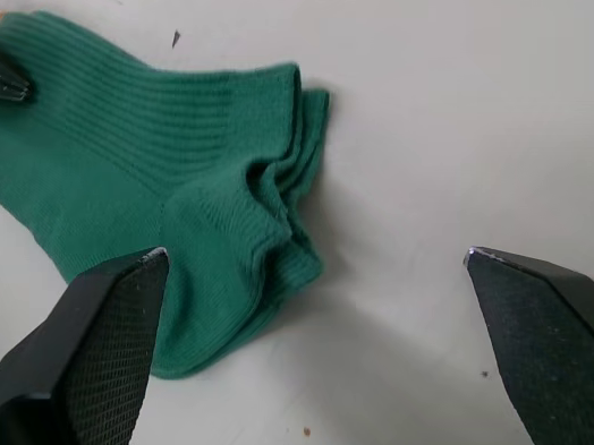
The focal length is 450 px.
What's nearer the camera in this picture, pixel <253, 119> or pixel <120, 428>? Pixel <120, 428>.
How far is pixel <111, 48> from where the picture was taken? About 6.9 inches.
I wonder if pixel <202, 16> is further away from the camera than pixel <439, 403>. Yep.
What is the distance between pixel <178, 157> and pixel <120, 428>, measured point to point? About 3.6 inches.
Find the distance between pixel <111, 48> and pixel <202, 16>. About 1.6 inches.
Give me the direct distance from pixel <253, 119> to pixel <334, 84>. About 1.1 inches.
Find the depth of pixel <178, 157>. About 5.7 inches.
camera to pixel <334, 84> distance pls About 5.2 inches.
